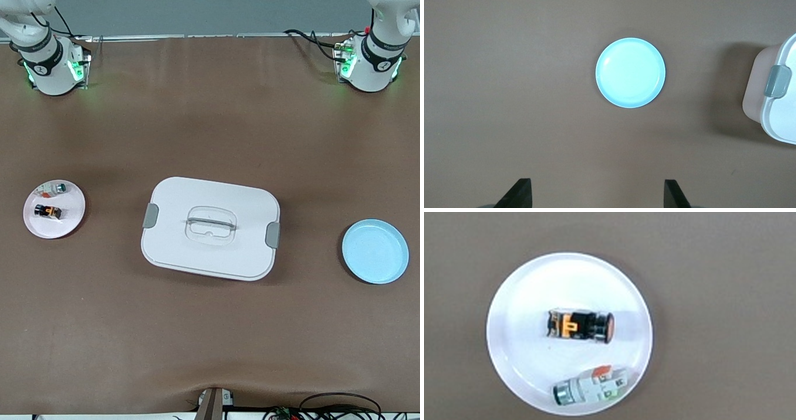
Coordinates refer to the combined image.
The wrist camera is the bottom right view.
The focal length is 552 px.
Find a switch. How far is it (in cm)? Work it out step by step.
Position in the image: (580, 327)
Opposite edges: (547, 321), (614, 329)
Apparent size = √((614 - 547)² + (329 - 321)²) = 67 px
Real size ≈ 7.5 cm
Depth = focal length · real size / apparent size = 552 · 7.5 / 67 = 61.8 cm
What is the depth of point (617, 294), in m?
0.611
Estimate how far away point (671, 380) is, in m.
0.629
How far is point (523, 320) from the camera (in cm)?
62.1
